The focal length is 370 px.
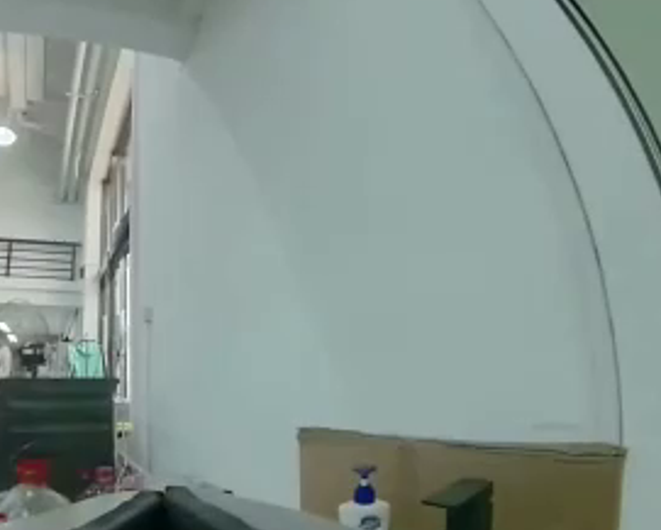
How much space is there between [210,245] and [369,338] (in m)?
0.793

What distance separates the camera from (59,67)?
3617 millimetres

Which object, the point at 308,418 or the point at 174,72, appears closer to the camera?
the point at 308,418

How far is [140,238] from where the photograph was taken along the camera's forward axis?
85.76 inches

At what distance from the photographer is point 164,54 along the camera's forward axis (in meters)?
1.559

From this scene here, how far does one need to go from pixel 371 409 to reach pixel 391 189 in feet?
1.293

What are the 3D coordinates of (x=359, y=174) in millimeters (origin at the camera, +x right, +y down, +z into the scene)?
(63, -179, 774)

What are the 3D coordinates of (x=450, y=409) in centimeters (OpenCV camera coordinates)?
(19.1, 20.9, 57.0)

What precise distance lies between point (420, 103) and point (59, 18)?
155.0 cm

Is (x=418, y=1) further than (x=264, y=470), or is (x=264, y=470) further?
(x=264, y=470)

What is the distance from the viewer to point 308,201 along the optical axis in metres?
0.890

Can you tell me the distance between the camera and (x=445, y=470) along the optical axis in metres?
0.532

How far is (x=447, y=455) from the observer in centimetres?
53.5

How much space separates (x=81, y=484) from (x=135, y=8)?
206.4 cm

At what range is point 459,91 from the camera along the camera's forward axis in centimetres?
61.5

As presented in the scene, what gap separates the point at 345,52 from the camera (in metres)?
0.817

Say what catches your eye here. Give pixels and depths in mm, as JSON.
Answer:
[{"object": "bottle", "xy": [362, 509], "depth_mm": 502}]

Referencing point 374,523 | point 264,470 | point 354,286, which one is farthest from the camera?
point 264,470
